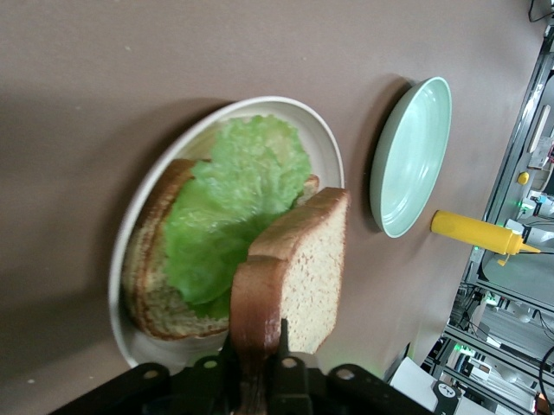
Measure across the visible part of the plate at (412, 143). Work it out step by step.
Physical size ≈ 19.1 cm
Edges: (385, 232), (433, 78)
Size in the image = √((433 − 385)² + (232 − 78)²) = 161 px
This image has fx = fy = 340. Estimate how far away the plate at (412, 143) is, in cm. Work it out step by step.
Distance from the camera = focal length × physical size ÷ size in the image = 340 × 19.1 ÷ 161 = 40.3 cm
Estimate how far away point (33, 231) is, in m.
0.146
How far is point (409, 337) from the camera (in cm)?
89.4
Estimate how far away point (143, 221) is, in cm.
16.5
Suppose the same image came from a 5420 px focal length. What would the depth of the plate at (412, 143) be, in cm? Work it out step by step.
Distance from the camera = focal length × physical size ÷ size in the image = 5420 × 19.1 ÷ 161 = 643.0 cm
